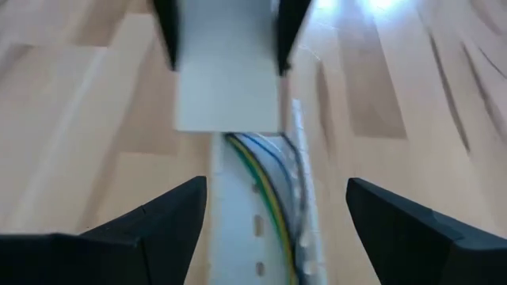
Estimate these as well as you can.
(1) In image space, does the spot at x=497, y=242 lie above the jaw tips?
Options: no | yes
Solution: no
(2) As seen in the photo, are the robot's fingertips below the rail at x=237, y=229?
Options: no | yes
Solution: no
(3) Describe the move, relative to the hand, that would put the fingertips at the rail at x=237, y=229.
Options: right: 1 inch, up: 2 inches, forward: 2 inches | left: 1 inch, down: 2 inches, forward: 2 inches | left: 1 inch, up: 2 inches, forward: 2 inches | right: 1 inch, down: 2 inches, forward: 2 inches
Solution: left: 1 inch, down: 2 inches, forward: 2 inches
